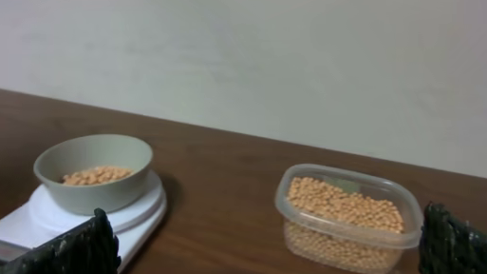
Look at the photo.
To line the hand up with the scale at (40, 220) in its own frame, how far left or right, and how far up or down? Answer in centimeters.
left 23.7 cm, down 14.8 cm
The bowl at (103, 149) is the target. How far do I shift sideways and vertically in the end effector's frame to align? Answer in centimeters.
left 20.9 cm, down 11.6 cm
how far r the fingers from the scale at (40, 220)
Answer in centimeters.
33.4 cm
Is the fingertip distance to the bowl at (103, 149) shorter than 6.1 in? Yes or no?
no
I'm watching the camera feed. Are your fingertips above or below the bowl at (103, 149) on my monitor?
below
